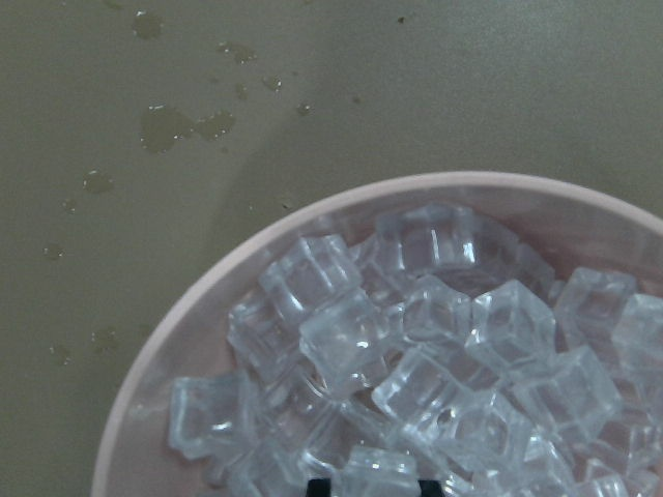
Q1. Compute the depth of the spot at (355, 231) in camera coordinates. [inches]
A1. approximately 6.1 in

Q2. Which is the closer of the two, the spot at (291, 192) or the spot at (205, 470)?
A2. the spot at (205, 470)

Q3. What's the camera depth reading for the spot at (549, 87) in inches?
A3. approximately 8.3 in

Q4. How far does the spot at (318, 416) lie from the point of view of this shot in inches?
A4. approximately 6.3 in

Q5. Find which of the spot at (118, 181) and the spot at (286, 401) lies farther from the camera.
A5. the spot at (118, 181)

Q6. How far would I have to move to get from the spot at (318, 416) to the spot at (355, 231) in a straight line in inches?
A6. approximately 2.5 in

